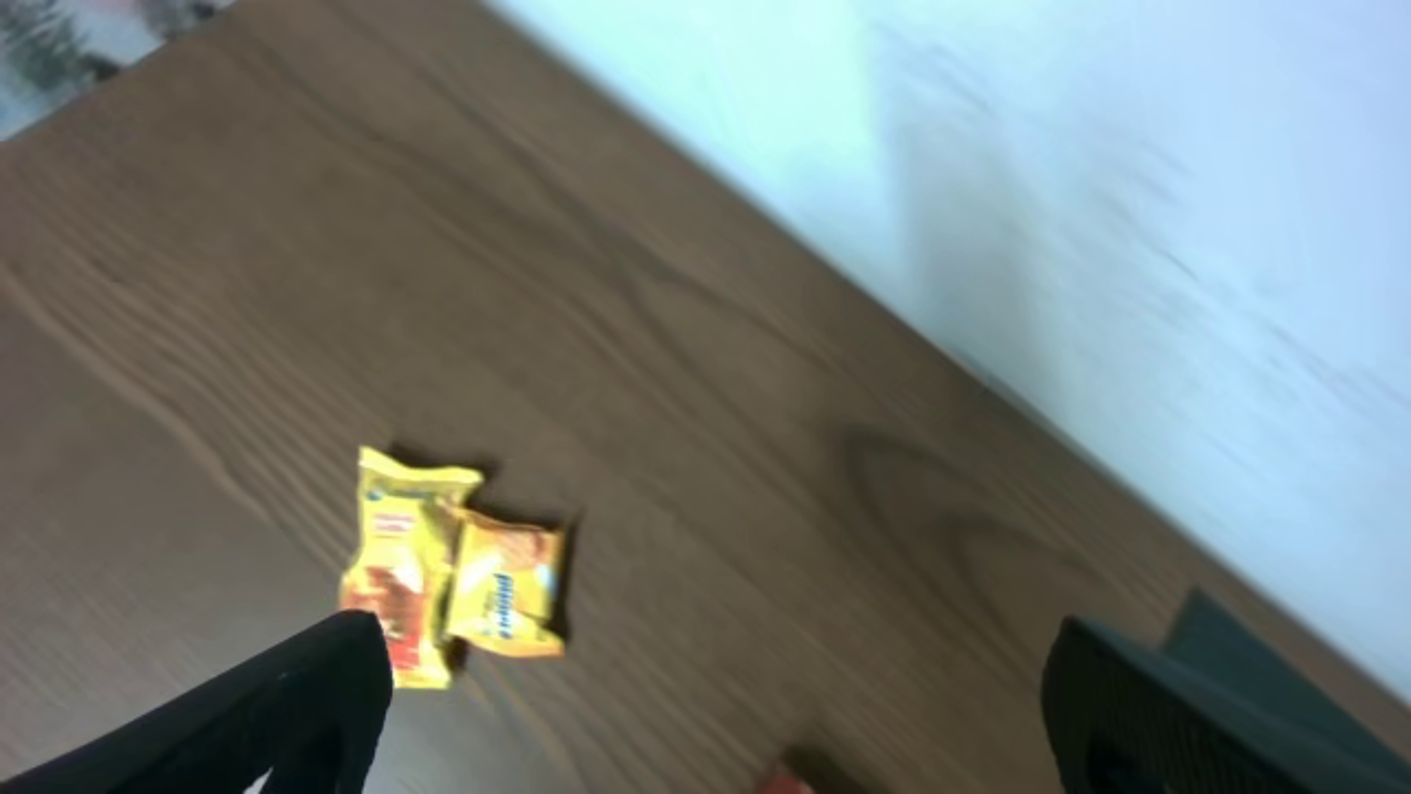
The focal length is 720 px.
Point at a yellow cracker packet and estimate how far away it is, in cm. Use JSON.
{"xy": [512, 552], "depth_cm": 38.4}
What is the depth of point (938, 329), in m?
0.514
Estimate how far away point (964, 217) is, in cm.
44.9
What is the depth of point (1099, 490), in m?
0.490
